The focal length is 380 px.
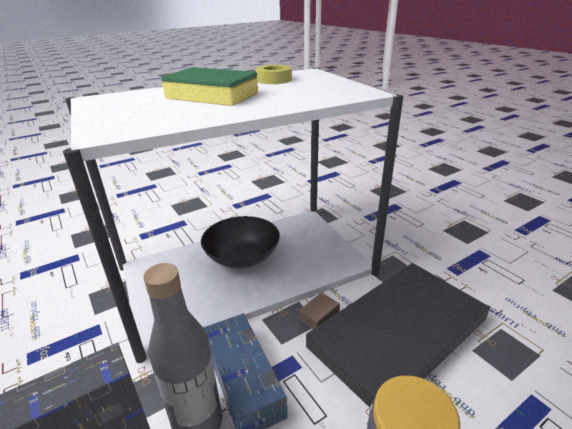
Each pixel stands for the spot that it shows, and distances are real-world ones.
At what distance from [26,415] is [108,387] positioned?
0.056 m

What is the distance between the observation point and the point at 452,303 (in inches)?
22.81

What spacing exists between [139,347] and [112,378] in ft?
0.745

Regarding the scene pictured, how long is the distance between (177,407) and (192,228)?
0.467 metres

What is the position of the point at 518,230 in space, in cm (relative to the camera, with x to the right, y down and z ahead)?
(48.2, 3.3, 79.1)

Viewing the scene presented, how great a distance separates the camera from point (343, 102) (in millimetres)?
500

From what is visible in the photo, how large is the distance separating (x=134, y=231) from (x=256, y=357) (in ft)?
1.525

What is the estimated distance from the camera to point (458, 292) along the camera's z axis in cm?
60.0

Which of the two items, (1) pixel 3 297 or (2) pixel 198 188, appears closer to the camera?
(1) pixel 3 297

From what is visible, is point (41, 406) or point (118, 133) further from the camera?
point (118, 133)

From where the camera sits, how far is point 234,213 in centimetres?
87.4

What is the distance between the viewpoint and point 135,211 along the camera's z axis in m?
0.889

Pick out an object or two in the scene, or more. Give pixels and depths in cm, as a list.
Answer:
- block [318, 310]: 58.3 cm
- bottle [180, 354]: 36.4 cm
- sponge [210, 86]: 49.5 cm
- box [245, 375]: 46.3 cm

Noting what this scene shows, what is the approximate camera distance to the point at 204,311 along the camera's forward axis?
598mm

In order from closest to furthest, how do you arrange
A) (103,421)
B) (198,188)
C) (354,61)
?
(103,421), (198,188), (354,61)

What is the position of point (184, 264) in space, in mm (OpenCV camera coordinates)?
(-186, 91, 699)

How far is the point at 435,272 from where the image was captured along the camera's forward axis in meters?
0.686

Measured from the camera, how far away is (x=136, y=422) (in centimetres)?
34.0
